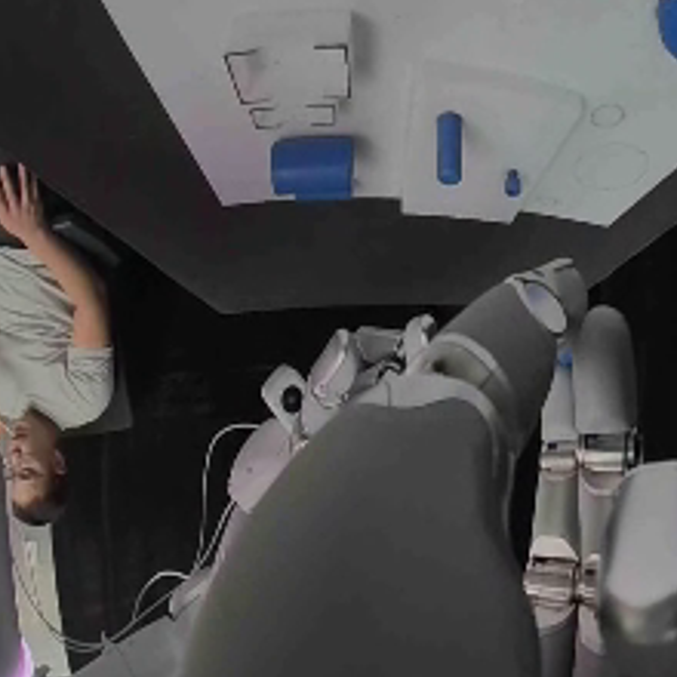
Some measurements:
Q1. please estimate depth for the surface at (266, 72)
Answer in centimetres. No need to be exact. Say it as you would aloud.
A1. twenty-four centimetres

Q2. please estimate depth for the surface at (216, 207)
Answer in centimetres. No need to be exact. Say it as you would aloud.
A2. forty-five centimetres

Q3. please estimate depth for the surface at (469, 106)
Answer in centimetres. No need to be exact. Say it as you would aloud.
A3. twenty-six centimetres

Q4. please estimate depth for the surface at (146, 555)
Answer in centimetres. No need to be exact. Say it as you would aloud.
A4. one hundred fifty-two centimetres

